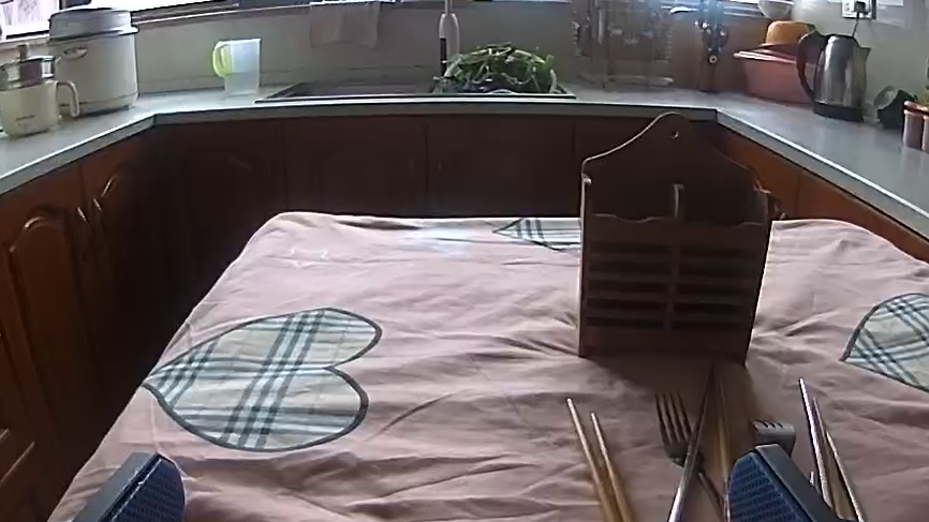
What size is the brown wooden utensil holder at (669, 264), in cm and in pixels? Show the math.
Real size ≈ 19.3 cm
Opposite edges: (668, 357), (678, 116)
Size in the image = sqrt((678 - 668)^2 + (357 - 116)^2) = 241 px
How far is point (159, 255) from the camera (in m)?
1.62
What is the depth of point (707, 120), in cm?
149.1
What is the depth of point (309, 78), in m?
2.03
